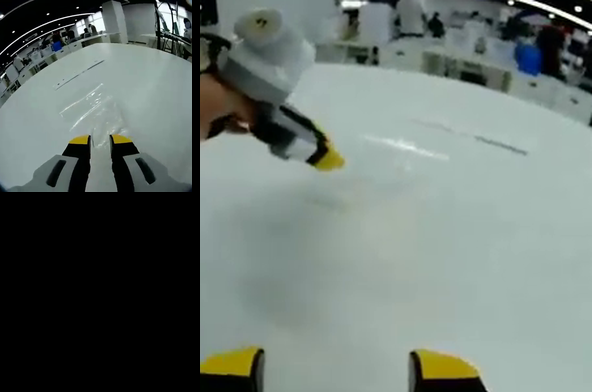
the point at [417, 58] depth (inches) = 84.2
the point at [553, 252] depth (inches) = 12.3
the point at [390, 253] depth (inches) = 11.0
the point at [524, 152] depth (inches) = 21.7
the point at [424, 159] depth (inches) = 17.9
the point at [420, 342] depth (inches) = 8.1
the point at [347, 345] distance to camera (inches) = 7.6
straight-line distance the point at [420, 342] to the point at [390, 253] (inches) = 4.0
